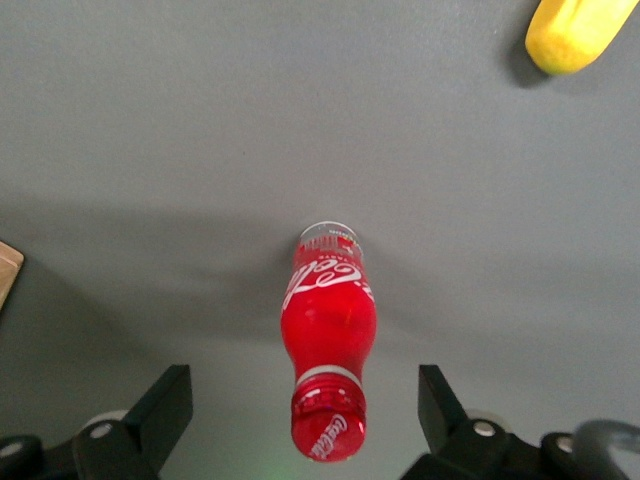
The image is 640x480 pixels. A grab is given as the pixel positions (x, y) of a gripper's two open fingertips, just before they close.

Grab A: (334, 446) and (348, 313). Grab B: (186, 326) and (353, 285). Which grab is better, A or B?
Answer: A

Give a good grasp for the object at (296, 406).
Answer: [[271, 358], [390, 380]]

